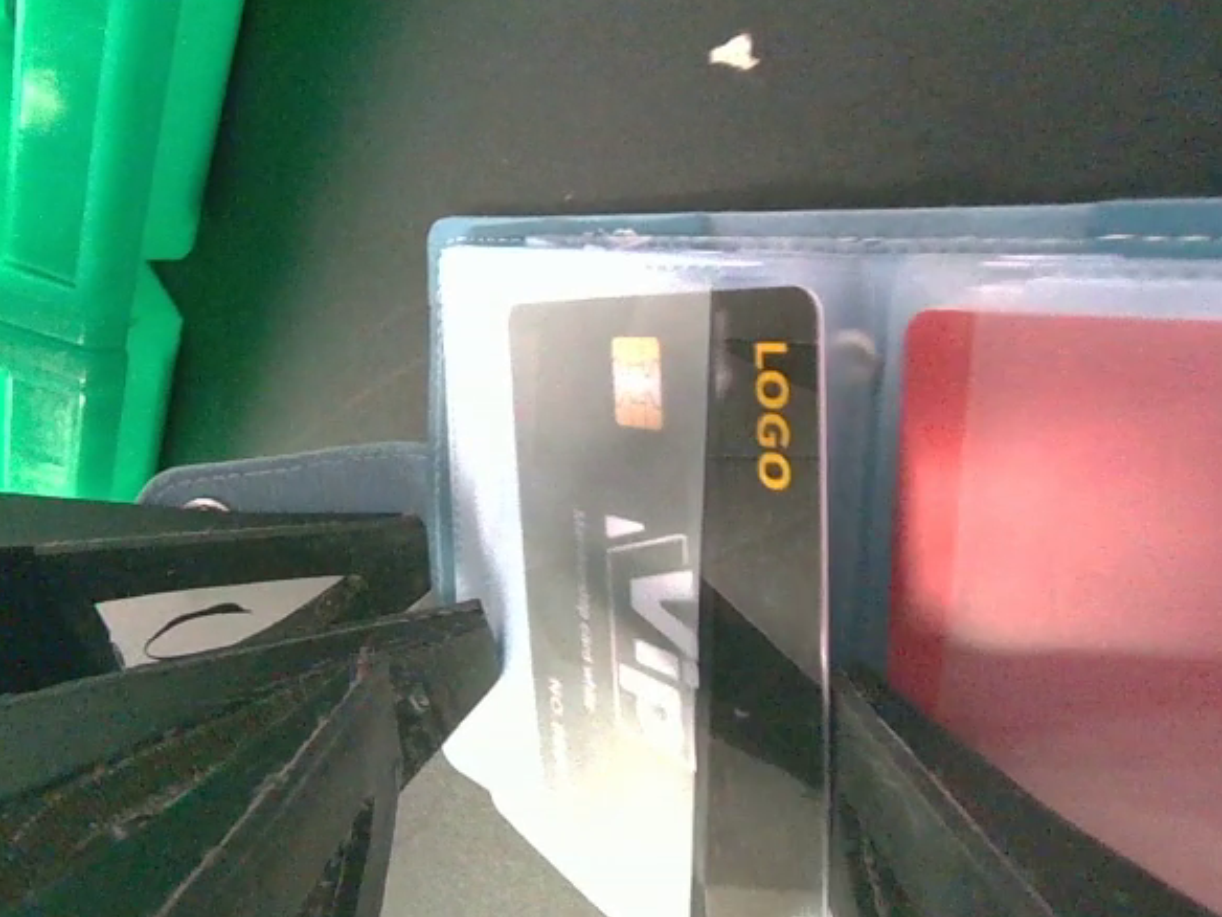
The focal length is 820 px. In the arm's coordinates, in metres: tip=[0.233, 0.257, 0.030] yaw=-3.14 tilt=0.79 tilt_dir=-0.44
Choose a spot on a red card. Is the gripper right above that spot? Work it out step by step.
Red card: pixel (1070, 547)
Where the gripper would land: (650, 684)
Offset right in the picture ~ 0.045 m
Offset up in the picture ~ 0.026 m
Picture right, in the arm's axes = (cos(yaw), sin(yaw)) = (cos(-3.14), sin(-3.14)) = (-1.000, -0.002)
Picture up, in the arm's axes = (-sin(yaw), cos(yaw)) = (0.002, -1.000)
Move = offset right * picture right + offset up * picture up = 0.045 * (-1.000, -0.002) + 0.026 * (0.002, -1.000) = (-0.045, -0.026) m
Goal = tip + move = (0.233, 0.257) + (-0.045, -0.026) = (0.188, 0.231) m
Distance to move = sqrt((-0.045)**2 + (-0.026)**2) = 0.052 m
Lined up (within 0.02 m)? 0.052 >= 0.02, so no
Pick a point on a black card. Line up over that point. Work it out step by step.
Black card: pixel (630, 547)
Where the gripper would land: (650, 684)
Offset right in the picture ~ -0.003 m
Offset up in the picture ~ 0.017 m
Picture right, in the arm's axes = (cos(yaw), sin(yaw)) = (cos(-3.14), sin(-3.14)) = (-1.000, -0.002)
Picture up, in the arm's axes = (-sin(yaw), cos(yaw)) = (0.002, -1.000)
Move = offset right * picture right + offset up * picture up = -0.003 * (-1.000, -0.002) + 0.017 * (0.002, -1.000) = (0.003, -0.017) m
Goal = tip + move = (0.233, 0.257) + (0.003, -0.017) = (0.236, 0.240) m
Distance to move = sqrt(0.003**2 + (-0.017)**2) = 0.017 m
Lined up to begin with (within 0.02 m)? 0.017 < 0.02, so yes
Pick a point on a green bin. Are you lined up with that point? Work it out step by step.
Green bin: pixel (68, 170)
Where the gripper would land: (650, 684)
Offset right in the picture ~ -0.134 m
Offset up in the picture ~ 0.074 m
Picture right, in the arm's axes = (cos(yaw), sin(yaw)) = (cos(-3.14), sin(-3.14)) = (-1.000, -0.002)
Picture up, in the arm's axes = (-sin(yaw), cos(yaw)) = (0.002, -1.000)
Move = offset right * picture right + offset up * picture up = -0.134 * (-1.000, -0.002) + 0.074 * (0.002, -1.000) = (0.134, -0.074) m
Goal = tip + move = (0.233, 0.257) + (0.134, -0.074) = (0.367, 0.183) m
Distance to move = sqrt(0.134**2 + (-0.074)**2) = 0.153 m
Lined up (within 0.02 m)? 0.153 >= 0.02, so no
